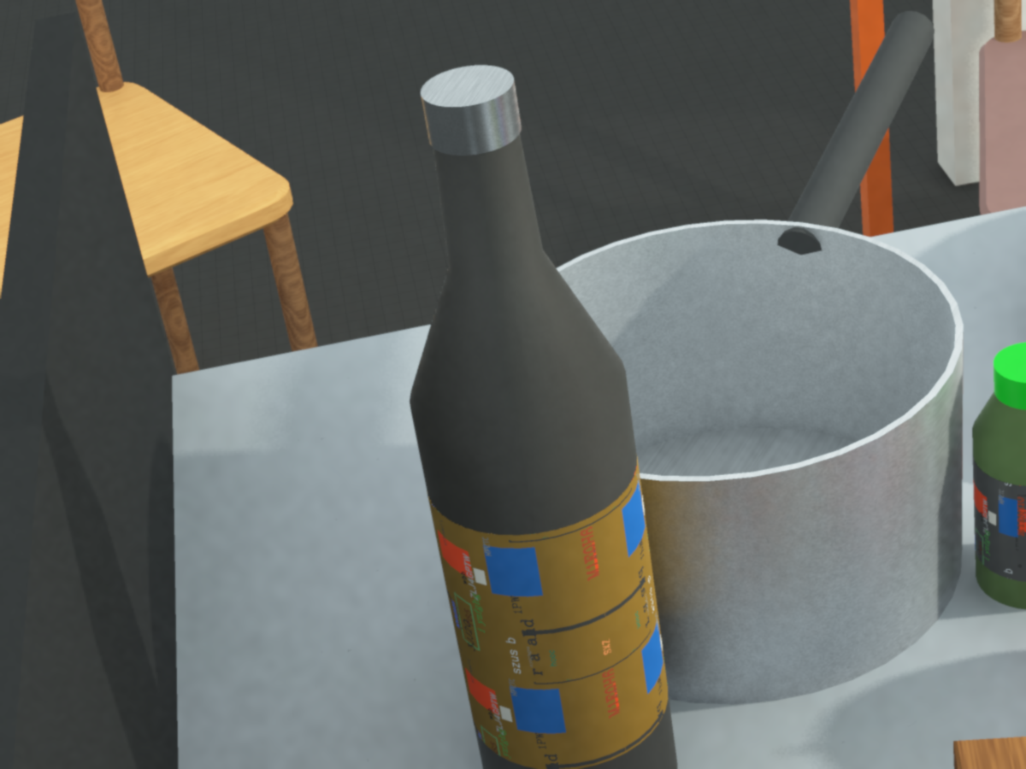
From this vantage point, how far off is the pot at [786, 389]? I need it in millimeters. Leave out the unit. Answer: 981
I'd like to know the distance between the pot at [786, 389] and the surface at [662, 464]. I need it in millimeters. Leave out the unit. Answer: 69
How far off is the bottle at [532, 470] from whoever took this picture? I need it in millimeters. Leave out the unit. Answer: 694
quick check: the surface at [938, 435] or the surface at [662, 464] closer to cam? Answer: surface at [938, 435]
